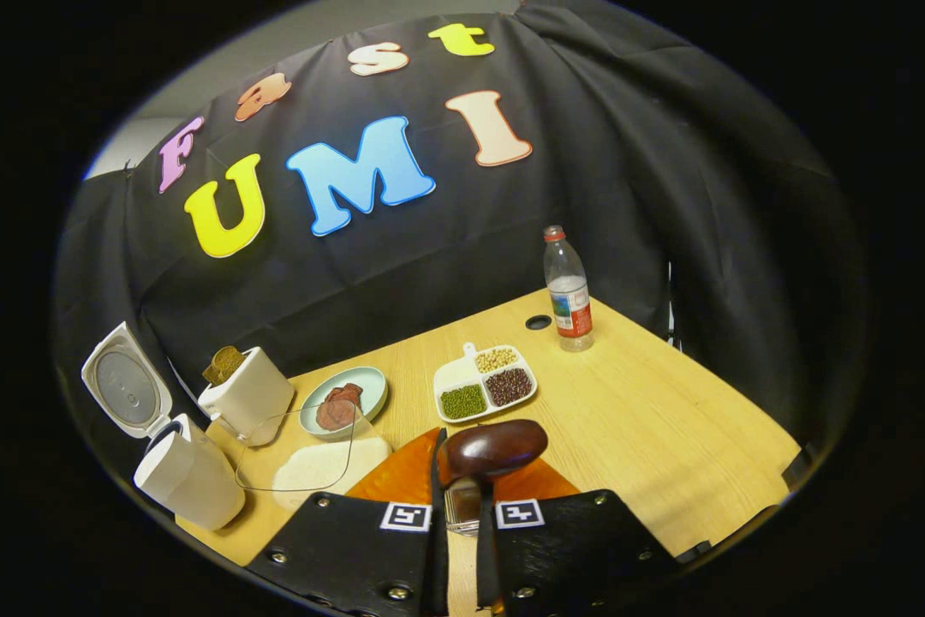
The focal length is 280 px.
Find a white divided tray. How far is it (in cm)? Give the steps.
Pixel: (459, 374)
Edges: (434, 393), (526, 363)
Span in pixels = √((526 - 434)² + (393 - 363)²) = 97 px
True span ≈ 15.9 cm
Depth = focal length · true span / span in pixels = 280 · 15.9 / 97 = 45.9 cm
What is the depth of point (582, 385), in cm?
35.4
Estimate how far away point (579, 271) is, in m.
0.368
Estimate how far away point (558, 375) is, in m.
0.392
